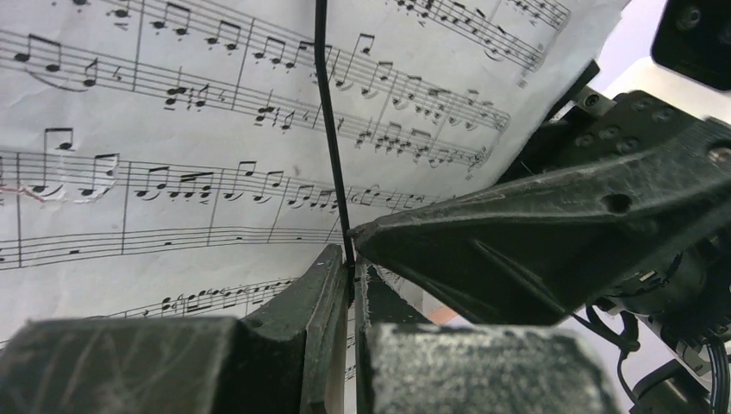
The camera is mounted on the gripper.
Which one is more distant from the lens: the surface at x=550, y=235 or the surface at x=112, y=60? the surface at x=550, y=235
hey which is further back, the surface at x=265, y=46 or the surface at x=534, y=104 the surface at x=534, y=104
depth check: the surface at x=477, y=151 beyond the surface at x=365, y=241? yes
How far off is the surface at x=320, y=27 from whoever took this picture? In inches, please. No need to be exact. around 4 inches
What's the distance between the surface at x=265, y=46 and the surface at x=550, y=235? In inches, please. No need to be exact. around 4 inches
